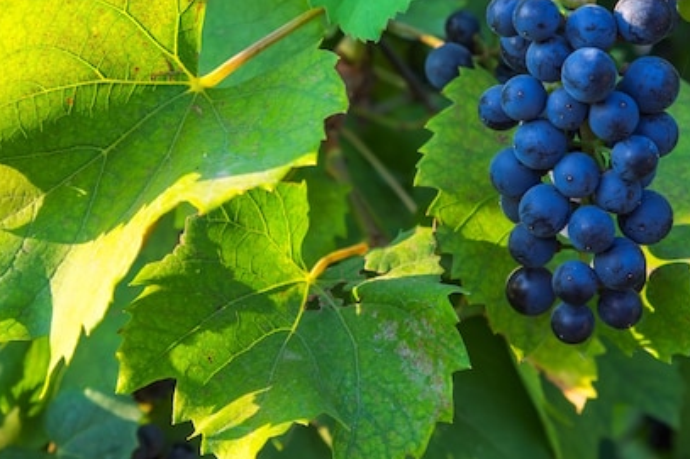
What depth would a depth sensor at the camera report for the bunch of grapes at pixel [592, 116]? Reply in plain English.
The camera sees the bunch of grapes at pixel [592, 116] at a depth of 47.0 cm.
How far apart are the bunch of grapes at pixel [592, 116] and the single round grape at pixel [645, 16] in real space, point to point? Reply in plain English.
A straight line from the bunch of grapes at pixel [592, 116] to the single round grape at pixel [645, 16] would be 3.1 cm long.
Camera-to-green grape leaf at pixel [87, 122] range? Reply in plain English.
Seen from the camera, the green grape leaf at pixel [87, 122] lies at a depth of 50.1 cm.
